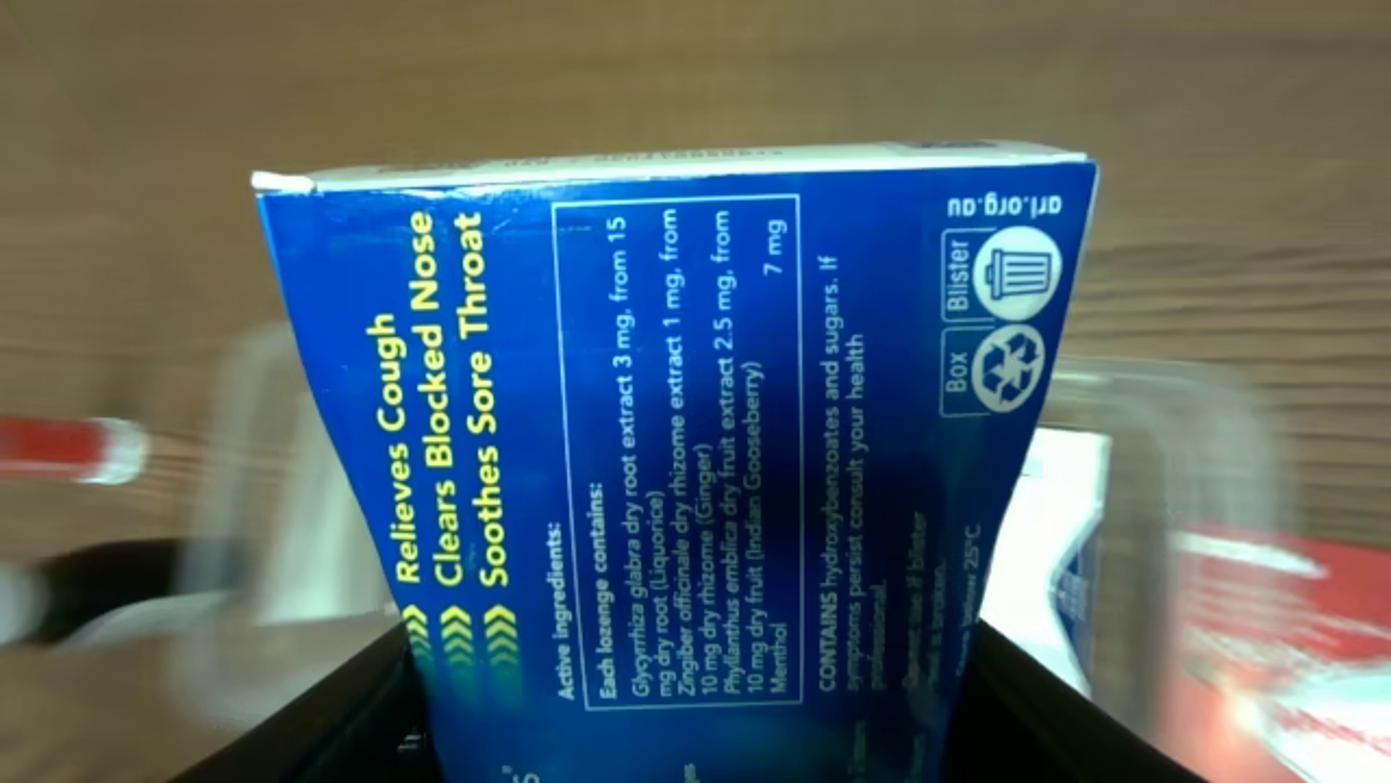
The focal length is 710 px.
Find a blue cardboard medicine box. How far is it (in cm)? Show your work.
Position in the image: (679, 362)
Opposite edges: (348, 474), (1022, 459)
Size in the image = sqrt((1022 - 348)^2 + (474 - 459)^2) = 674 px
Real size ≈ 6.1 cm
Depth = focal length * real size / size in the image = 710 * 6.1 / 674 = 6.4 cm
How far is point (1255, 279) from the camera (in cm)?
27.9
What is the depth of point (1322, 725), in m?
0.225
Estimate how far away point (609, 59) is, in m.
0.361
